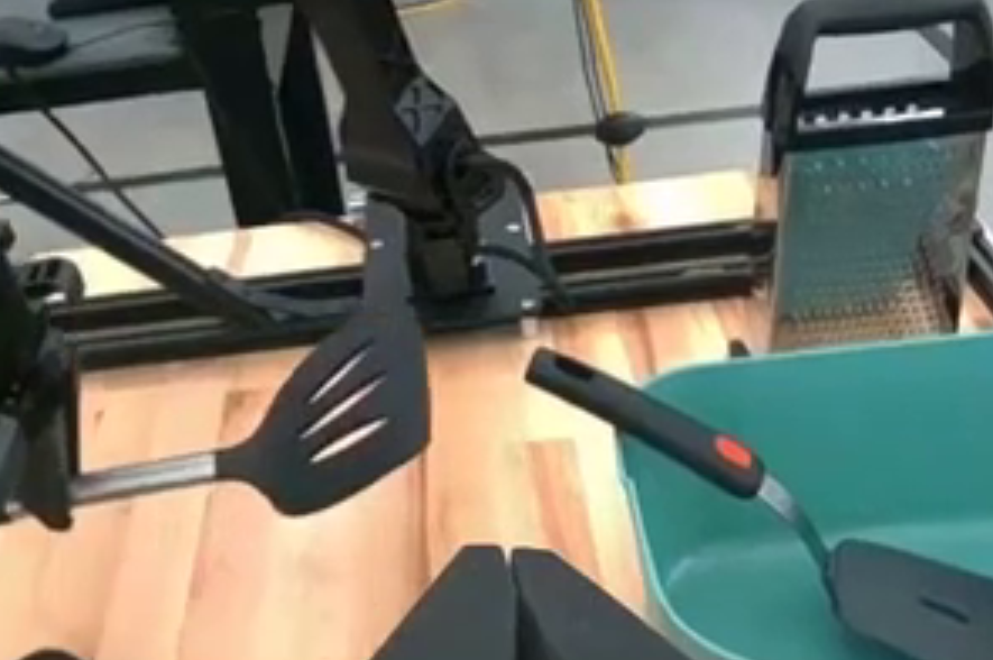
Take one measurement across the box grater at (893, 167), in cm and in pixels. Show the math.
Actual size ~ 11.7 cm
Opposite edges: (763, 161), (978, 172)
Size in pixels = sqrt((978 - 763)**2 + (172 - 161)**2) = 215 px
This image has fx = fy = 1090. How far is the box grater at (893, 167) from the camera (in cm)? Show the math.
Distance from the camera = focal length * actual size / size in pixels = 1090 * 11.7 / 215 = 59.3 cm
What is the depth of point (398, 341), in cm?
55.1
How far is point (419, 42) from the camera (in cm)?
362.6
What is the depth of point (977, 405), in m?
0.540
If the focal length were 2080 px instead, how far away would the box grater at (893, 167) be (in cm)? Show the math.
Distance from the camera = focal length * actual size / size in pixels = 2080 * 11.7 / 215 = 113.2 cm
